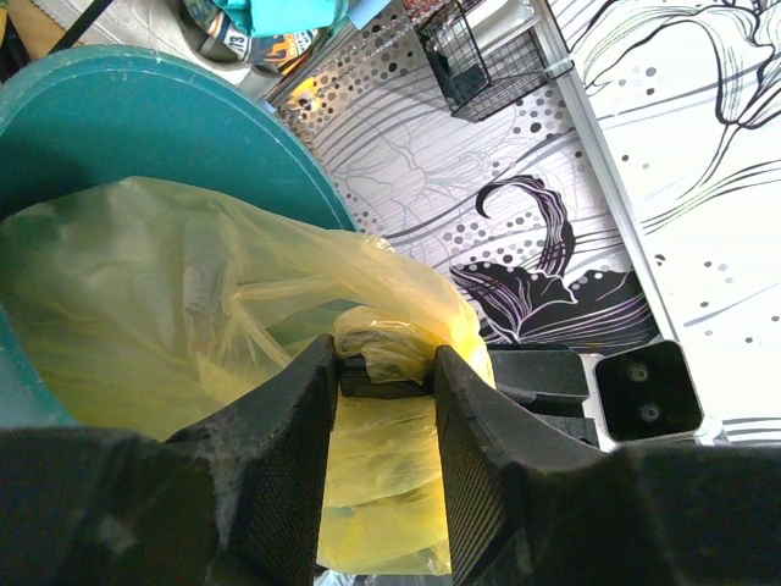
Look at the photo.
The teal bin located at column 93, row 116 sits 209 mm from the gripper's fingertips.
